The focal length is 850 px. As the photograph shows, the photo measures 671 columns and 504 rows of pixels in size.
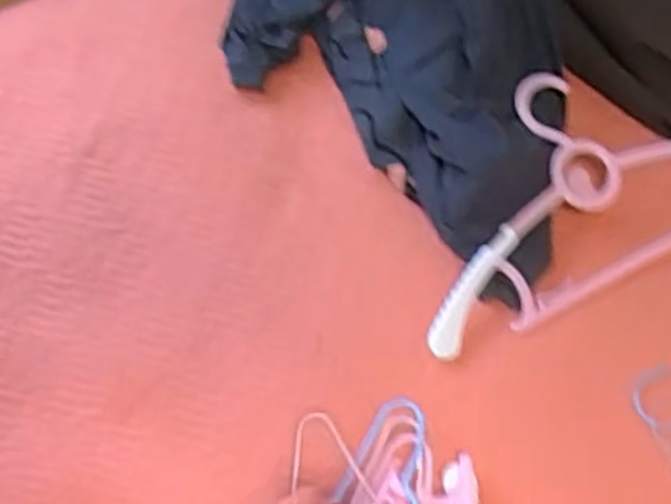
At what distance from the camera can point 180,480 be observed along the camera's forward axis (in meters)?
0.594

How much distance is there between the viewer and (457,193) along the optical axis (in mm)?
647

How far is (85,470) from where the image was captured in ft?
1.991

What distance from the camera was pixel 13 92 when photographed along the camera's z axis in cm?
75.7

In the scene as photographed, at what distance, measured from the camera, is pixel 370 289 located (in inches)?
25.62

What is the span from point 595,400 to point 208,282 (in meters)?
0.307

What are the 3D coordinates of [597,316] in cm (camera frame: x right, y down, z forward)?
(20.0, 4.9, 63.4)

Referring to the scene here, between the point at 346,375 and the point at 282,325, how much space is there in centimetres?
6.5

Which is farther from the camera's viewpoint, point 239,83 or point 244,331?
point 239,83

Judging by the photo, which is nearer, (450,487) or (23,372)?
(450,487)

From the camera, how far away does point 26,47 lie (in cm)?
78.1

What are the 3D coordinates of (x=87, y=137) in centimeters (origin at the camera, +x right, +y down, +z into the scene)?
(-20.6, -9.5, 73.0)

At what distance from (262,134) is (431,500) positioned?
1.106 ft

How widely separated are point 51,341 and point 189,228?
0.136 m

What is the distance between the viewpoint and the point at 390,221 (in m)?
0.669

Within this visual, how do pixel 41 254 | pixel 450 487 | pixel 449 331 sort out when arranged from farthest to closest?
pixel 41 254
pixel 449 331
pixel 450 487

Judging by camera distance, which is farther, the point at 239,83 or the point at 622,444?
the point at 239,83

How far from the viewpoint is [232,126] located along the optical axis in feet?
2.413

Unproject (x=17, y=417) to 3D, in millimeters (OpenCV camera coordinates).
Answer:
(-234, 123, 634)

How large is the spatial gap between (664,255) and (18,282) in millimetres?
512

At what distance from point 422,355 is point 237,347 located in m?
0.141

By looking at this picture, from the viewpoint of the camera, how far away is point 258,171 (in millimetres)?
708

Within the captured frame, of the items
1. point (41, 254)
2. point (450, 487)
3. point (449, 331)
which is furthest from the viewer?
point (41, 254)
